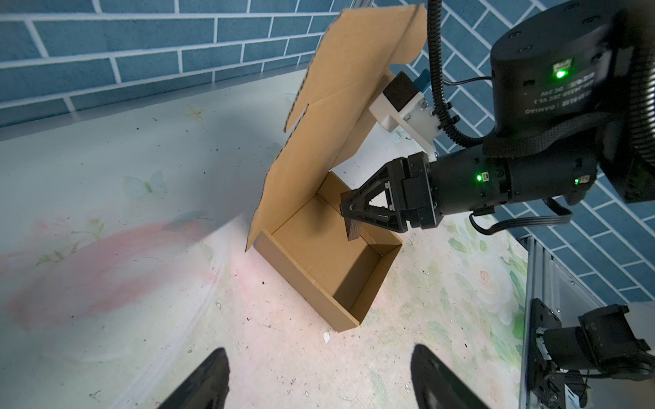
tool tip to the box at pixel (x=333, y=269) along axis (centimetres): 20.5
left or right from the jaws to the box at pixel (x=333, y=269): right
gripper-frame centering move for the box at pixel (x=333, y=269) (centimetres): 1.9 right / 12.4 down
